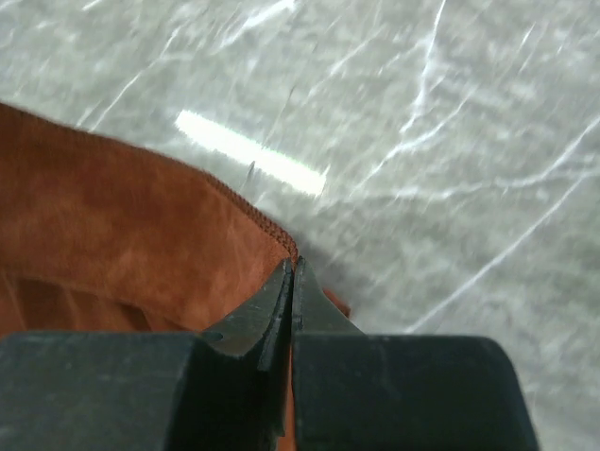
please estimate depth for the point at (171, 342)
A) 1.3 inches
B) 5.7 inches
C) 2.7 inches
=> A)
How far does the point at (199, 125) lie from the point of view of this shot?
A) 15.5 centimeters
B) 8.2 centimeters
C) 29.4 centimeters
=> C)
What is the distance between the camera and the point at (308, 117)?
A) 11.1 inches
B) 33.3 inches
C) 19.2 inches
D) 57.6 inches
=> A)
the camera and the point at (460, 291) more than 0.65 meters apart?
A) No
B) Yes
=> A)
